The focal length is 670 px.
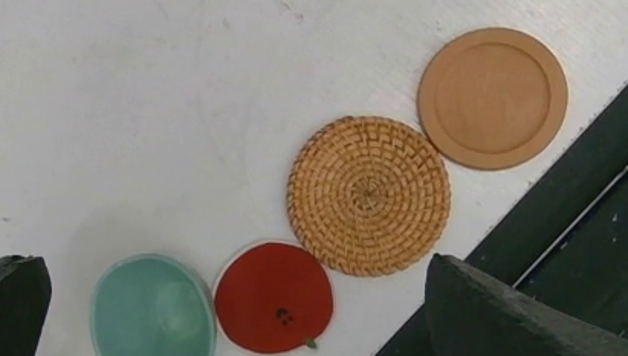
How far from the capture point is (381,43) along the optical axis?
454 millimetres

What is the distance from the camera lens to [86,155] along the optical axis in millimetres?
486

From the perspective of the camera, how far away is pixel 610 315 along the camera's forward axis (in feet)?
1.44

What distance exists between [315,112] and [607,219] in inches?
7.81

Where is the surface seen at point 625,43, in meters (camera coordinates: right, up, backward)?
(0.190, 0.083, -0.433)

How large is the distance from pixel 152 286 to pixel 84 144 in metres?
0.12

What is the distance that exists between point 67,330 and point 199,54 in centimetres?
23.3

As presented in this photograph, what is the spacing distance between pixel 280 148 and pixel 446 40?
0.13m

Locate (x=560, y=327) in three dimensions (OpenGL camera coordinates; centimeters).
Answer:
(3.6, -2.2, -10.3)

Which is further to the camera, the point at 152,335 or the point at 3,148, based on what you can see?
the point at 3,148

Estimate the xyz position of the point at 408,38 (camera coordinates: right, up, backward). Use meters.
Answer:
(0.061, 0.092, -0.451)

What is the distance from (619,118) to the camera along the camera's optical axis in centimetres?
43.8

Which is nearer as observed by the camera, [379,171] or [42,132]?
[379,171]

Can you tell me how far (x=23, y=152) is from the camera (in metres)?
0.49

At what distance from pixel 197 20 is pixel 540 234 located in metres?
0.28

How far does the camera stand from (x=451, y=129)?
17.45 inches

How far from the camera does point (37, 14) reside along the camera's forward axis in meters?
0.49

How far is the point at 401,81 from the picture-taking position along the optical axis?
0.45m

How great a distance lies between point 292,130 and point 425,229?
0.11m

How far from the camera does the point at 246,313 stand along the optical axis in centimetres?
46.9
